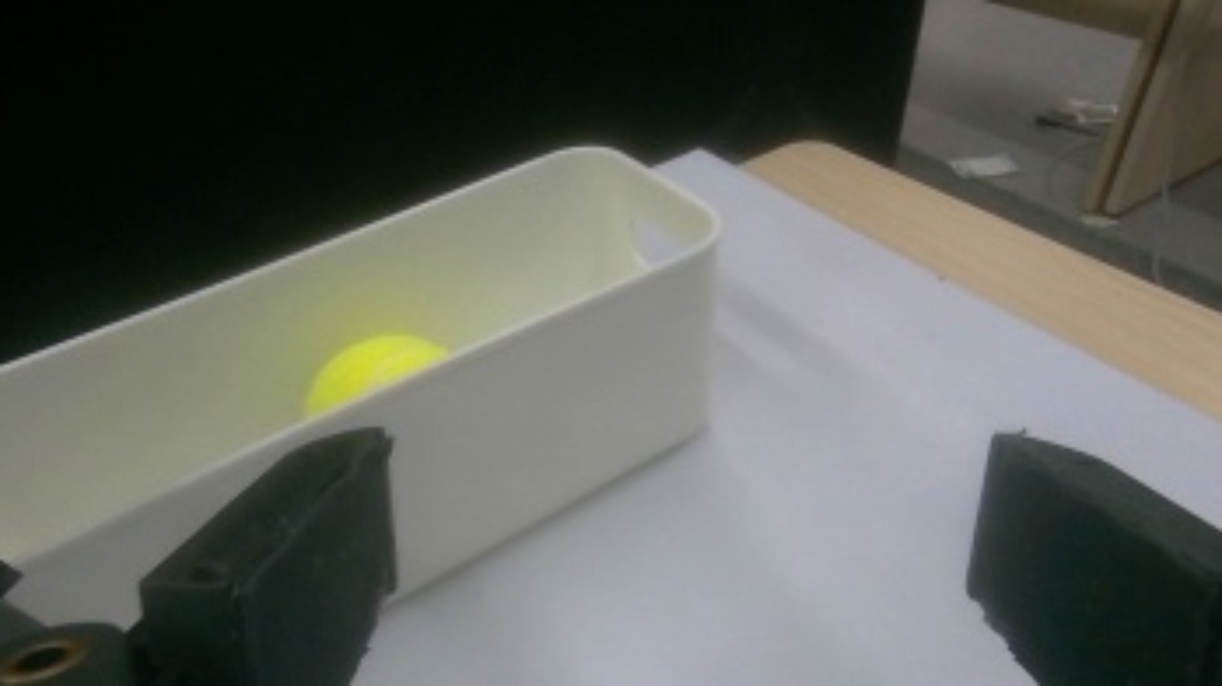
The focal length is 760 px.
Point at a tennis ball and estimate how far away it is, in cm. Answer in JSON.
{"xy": [383, 358], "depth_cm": 27.6}
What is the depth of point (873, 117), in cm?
142.5
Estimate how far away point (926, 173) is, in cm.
180.1
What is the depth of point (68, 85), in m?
0.87
